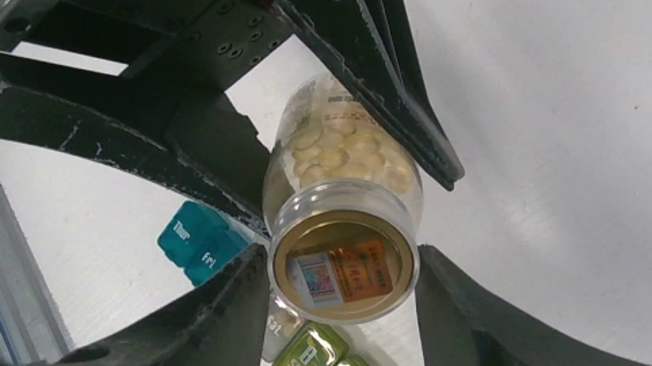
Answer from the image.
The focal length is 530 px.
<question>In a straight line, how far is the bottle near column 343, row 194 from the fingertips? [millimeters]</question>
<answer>24 mm</answer>
